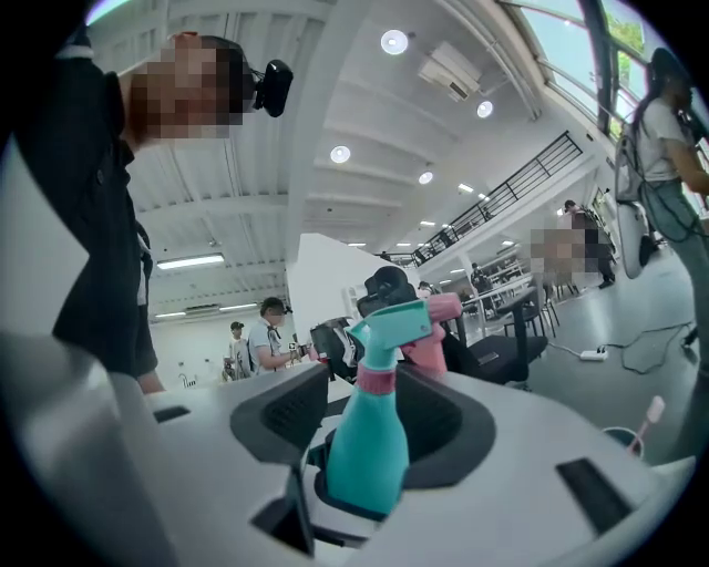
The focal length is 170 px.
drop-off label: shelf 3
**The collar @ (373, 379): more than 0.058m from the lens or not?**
yes

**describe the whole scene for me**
Wide fisheye view from a gripper in a big white indoor hall with ceiling lights and an upper railing. A teal spray bottle with a pink ring sits between the dark gripper jaws, with a pink spray head just behind it. Several people are standing around, and there are office chairs and cables on the grey floor.

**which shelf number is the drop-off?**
shelf 3

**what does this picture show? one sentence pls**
A gripper's fisheye view of a teal spray bottle between its jaws, in a bright hall with people standing around.

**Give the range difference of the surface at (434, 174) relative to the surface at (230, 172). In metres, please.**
4.28m

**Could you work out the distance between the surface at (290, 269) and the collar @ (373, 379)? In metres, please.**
3.54m

